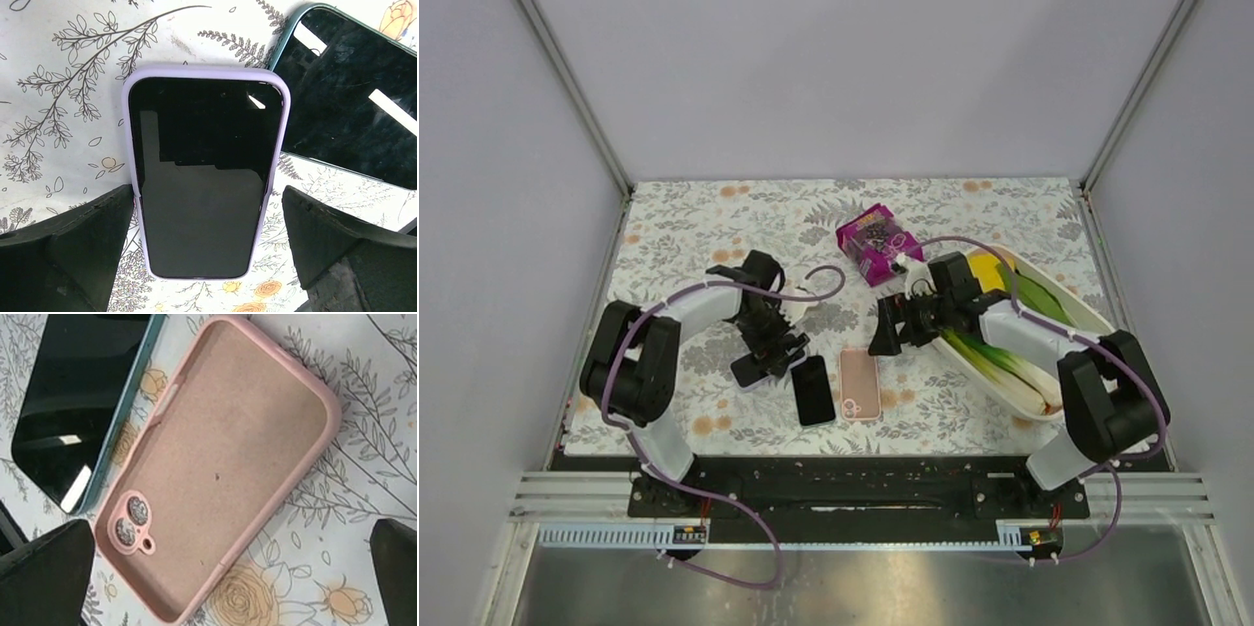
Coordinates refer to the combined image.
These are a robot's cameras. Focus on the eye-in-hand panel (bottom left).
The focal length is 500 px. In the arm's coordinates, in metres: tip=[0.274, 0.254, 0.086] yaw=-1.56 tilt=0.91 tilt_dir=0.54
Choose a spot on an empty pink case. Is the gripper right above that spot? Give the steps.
Empty pink case: at (225, 457)
Spot straight below the gripper: (326, 497)
Offset right in the image ≈ -0.048 m
Offset up in the image ≈ 0.015 m
Image right, in the arm's axes = (cos(yaw), sin(yaw)) = (cos(-1.56), sin(-1.56)) = (0.011, -1.000)
Image up, in the arm's axes = (-sin(yaw), cos(yaw)) = (1.000, 0.011)
Move = offset right · image right + offset up · image up = -0.048 · (0.011, -1.000) + 0.015 · (1.000, 0.011) = (0.014, 0.048) m
Target = tip + move = (0.274, 0.254) + (0.014, 0.048) = (0.288, 0.302) m
Length of the move = √(0.014² + 0.048²) = 0.050 m
Lined up (within 0.02 m)? 0.050 ≥ 0.02, so no
